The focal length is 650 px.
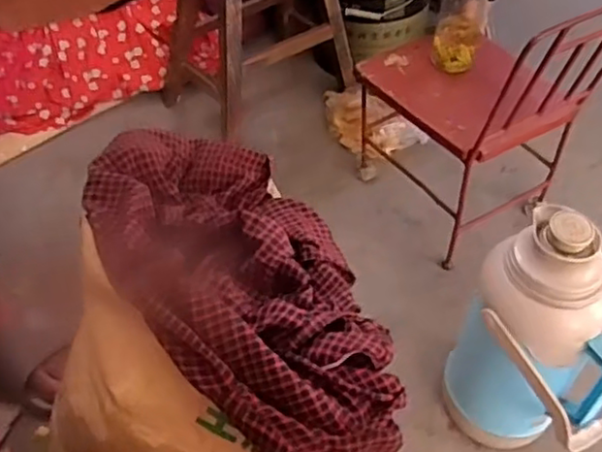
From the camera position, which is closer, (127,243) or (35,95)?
(127,243)

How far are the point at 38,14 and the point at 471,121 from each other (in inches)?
35.61

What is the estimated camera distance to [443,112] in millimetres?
1004

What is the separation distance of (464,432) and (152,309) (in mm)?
547

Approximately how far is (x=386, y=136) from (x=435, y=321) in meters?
0.434

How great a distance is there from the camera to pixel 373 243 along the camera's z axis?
1212 mm

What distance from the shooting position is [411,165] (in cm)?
130.9

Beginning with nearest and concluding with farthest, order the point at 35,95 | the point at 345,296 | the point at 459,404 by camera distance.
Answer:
the point at 345,296 < the point at 459,404 < the point at 35,95

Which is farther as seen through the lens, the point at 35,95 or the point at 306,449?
the point at 35,95

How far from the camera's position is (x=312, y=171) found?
1.320 metres

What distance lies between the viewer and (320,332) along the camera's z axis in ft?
2.025

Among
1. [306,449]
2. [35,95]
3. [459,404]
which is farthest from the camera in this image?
[35,95]

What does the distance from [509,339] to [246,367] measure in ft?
1.042

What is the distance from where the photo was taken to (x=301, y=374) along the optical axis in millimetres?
592

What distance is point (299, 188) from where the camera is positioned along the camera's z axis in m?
1.307

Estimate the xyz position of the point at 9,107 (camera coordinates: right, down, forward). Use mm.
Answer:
(-593, -243, 1304)

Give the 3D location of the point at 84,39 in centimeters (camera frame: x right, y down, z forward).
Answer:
(-46.1, -40.0, 136.0)

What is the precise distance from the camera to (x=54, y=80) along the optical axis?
4.415 ft

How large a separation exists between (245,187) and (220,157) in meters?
0.050

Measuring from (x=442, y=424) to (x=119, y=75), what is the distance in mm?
977

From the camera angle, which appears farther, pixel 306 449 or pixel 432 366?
pixel 432 366

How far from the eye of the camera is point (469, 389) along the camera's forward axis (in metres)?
0.871

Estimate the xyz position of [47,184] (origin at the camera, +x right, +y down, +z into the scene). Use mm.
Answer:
(-546, -90, 1388)
